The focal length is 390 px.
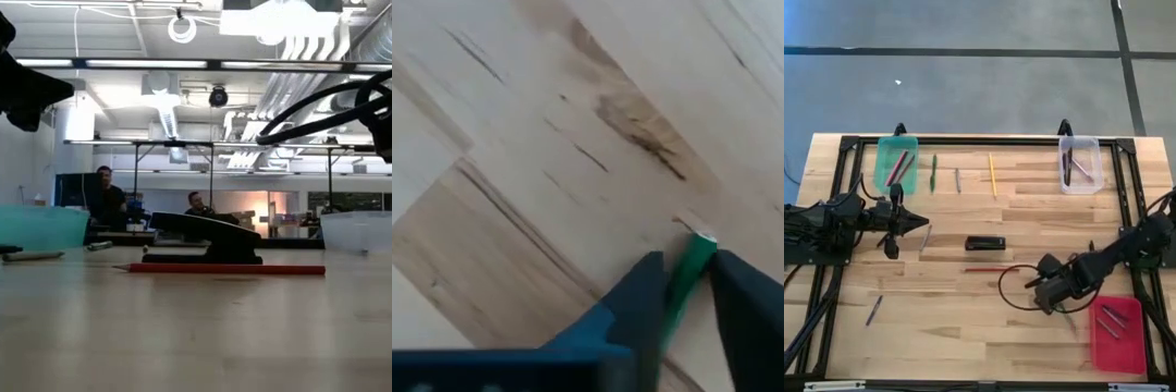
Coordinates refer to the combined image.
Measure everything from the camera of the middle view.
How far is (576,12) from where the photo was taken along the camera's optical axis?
0.310ft

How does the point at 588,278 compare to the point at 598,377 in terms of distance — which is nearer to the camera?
the point at 598,377

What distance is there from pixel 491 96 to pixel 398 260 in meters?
0.052

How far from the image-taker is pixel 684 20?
0.089 m

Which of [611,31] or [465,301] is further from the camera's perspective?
[465,301]

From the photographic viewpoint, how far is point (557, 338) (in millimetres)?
63

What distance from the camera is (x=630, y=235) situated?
3.96 inches

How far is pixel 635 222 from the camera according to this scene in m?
0.100

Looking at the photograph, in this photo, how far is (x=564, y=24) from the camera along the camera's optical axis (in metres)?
0.096

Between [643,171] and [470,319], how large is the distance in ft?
0.210

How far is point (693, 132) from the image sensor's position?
93mm

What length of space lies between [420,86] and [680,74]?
66 millimetres

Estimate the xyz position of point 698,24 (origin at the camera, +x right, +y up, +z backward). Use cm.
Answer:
(2.6, 4.0, -8.8)

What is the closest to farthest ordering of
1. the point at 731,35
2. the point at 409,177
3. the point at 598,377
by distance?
the point at 598,377, the point at 731,35, the point at 409,177

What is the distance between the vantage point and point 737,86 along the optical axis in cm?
8.9

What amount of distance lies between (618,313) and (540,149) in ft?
0.163

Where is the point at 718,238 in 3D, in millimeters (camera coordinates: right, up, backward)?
(33, -11, -95)
